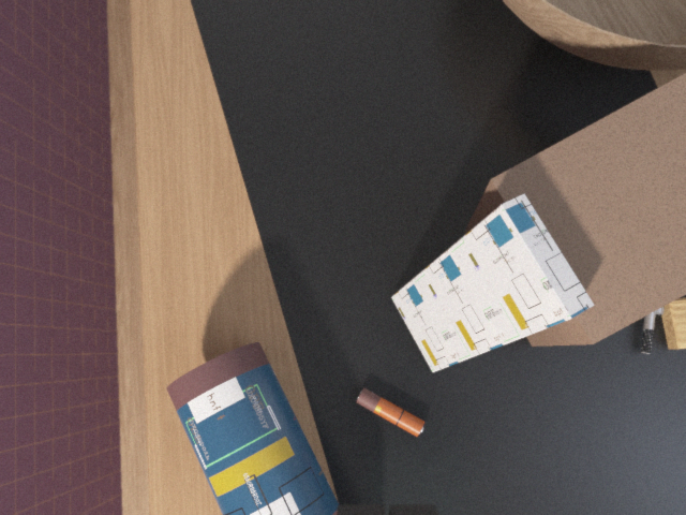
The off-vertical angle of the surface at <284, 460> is 49°.
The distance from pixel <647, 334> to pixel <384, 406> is 16.9 cm.
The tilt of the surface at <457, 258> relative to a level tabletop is 67°.
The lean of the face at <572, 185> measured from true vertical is 90°.
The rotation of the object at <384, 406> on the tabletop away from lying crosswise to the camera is 28°.
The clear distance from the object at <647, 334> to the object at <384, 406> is 14.1 cm.
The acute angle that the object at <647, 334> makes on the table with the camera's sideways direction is 79°.
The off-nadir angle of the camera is 11°.
